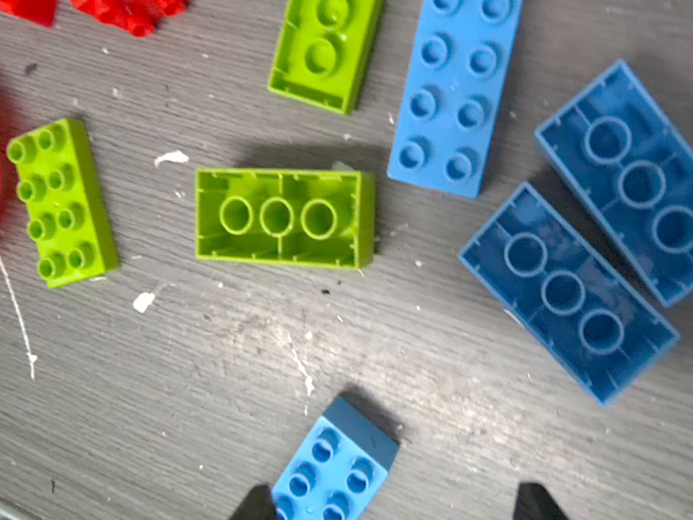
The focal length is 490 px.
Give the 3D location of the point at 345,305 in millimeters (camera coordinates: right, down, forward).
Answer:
(1, 17, 196)

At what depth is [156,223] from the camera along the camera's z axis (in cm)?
22.1

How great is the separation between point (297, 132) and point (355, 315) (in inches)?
2.80

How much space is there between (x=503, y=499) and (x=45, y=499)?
0.22 metres

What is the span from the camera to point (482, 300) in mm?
178

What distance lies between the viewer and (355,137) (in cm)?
18.6

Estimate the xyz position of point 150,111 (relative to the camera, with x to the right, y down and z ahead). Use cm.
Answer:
(-8.1, -6.0, 21.5)

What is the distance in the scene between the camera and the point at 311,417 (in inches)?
8.17

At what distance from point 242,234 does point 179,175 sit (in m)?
0.04

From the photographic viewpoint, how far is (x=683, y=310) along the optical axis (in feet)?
0.51

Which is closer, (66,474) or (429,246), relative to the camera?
(429,246)

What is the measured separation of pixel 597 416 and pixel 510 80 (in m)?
0.12

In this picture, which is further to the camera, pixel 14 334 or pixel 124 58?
pixel 14 334

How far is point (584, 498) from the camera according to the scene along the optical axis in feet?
0.57

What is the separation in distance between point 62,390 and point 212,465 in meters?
0.08

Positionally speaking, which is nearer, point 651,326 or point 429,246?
point 651,326

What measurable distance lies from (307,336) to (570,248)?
10.7cm

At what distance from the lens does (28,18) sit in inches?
8.54

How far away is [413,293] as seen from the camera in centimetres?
18.7

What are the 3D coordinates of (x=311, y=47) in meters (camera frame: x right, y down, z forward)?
(-0.012, -0.073, 0.176)

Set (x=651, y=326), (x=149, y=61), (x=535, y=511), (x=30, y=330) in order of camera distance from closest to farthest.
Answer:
(x=535, y=511) < (x=651, y=326) < (x=149, y=61) < (x=30, y=330)

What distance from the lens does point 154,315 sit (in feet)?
0.74

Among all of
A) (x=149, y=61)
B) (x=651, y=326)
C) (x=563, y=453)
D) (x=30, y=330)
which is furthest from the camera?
(x=30, y=330)
